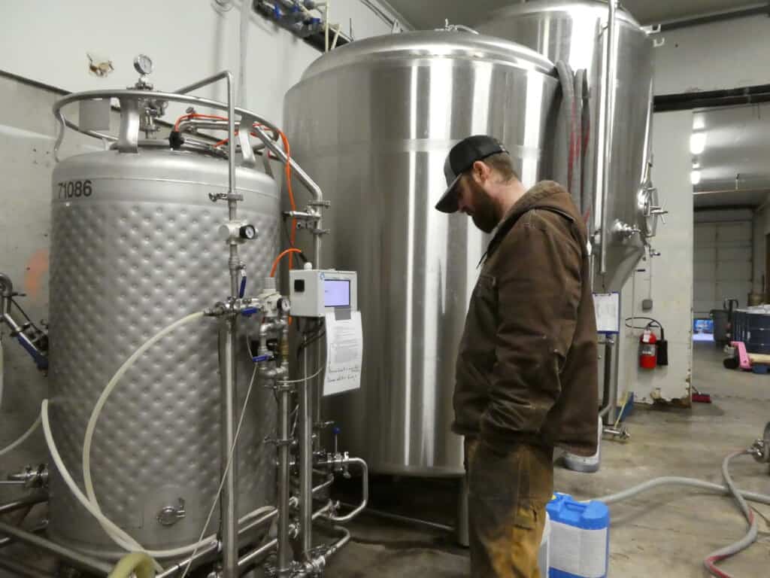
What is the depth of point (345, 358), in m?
1.482
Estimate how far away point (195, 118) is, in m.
1.485
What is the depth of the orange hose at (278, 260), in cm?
145.3
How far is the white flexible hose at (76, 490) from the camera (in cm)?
116.1
